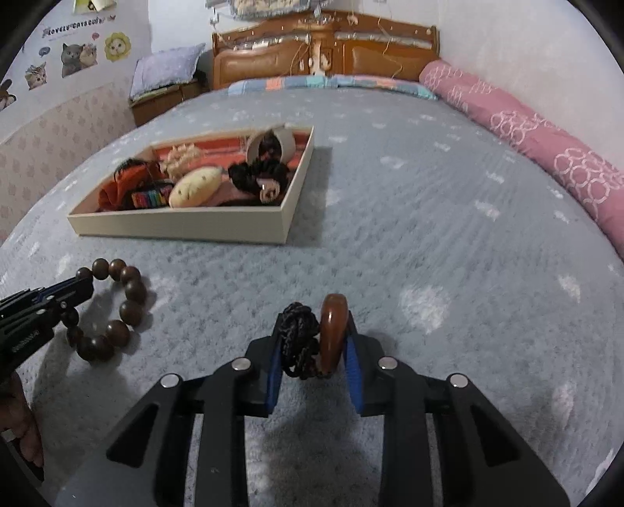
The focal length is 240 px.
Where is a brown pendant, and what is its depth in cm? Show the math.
Position in the image: (333, 332)
Opposite edges: (320, 334), (345, 335)
Size in pixels = √((345 - 320)² + (335 - 334)²) = 25 px
Real size ≈ 1.1 cm
Depth = focal length · real size / size in pixels = 240 · 1.1 / 25 = 10.6 cm
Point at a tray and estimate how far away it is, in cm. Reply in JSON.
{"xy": [176, 224], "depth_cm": 18.8}
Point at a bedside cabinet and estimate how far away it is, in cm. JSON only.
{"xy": [164, 98], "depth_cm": 130.1}
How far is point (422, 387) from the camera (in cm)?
6.1
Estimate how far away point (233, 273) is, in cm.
17.4
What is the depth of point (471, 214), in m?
0.217
